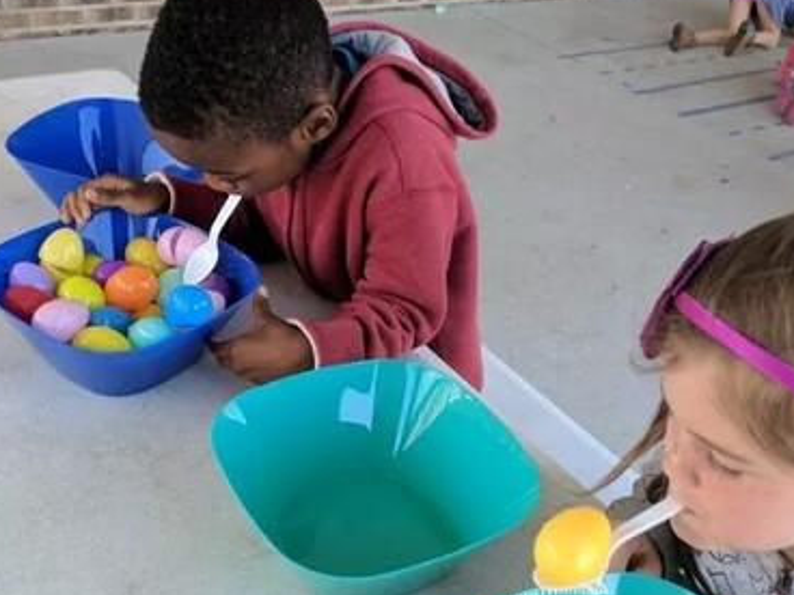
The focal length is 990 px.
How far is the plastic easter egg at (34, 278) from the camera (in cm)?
85.4
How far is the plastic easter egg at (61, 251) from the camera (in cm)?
87.9
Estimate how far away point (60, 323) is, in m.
0.816
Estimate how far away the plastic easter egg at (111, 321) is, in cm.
85.1
